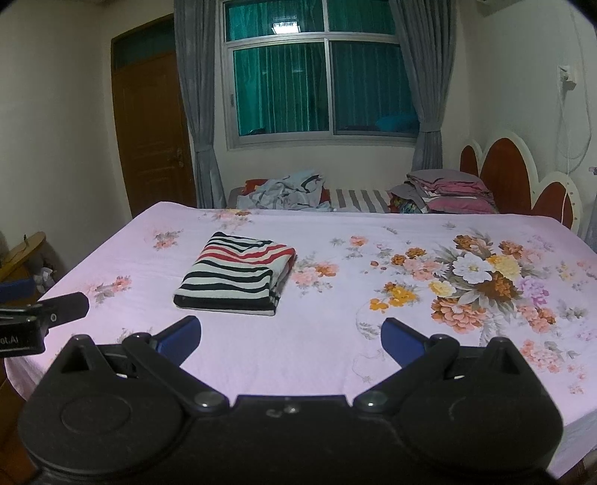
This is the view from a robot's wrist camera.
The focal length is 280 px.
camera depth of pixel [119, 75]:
1877 mm.
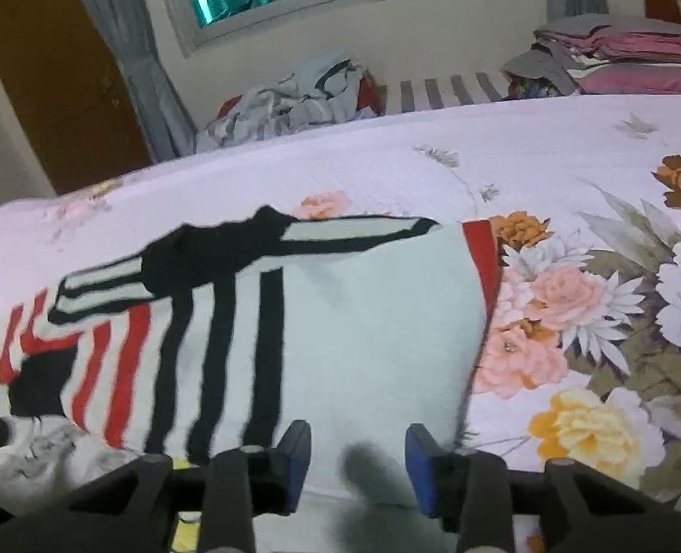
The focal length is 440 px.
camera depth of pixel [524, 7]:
1442 mm.
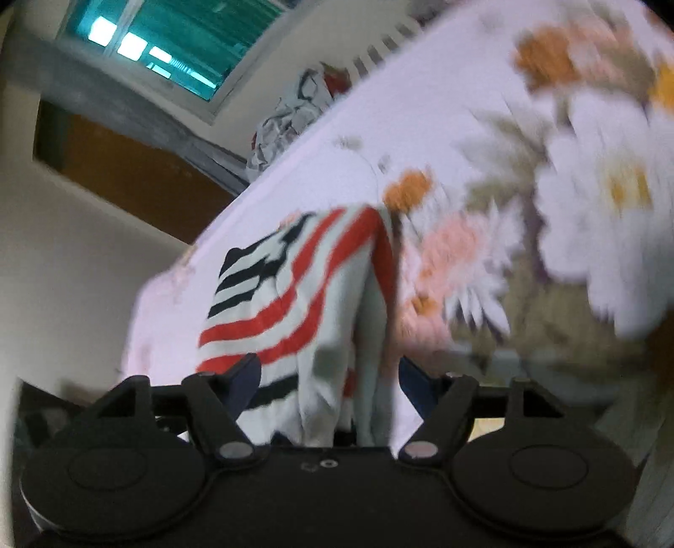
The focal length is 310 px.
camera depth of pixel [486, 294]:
155 mm.
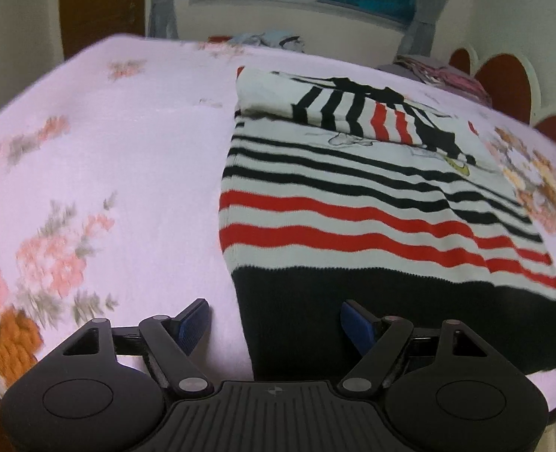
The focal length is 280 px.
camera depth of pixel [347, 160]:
281 mm.
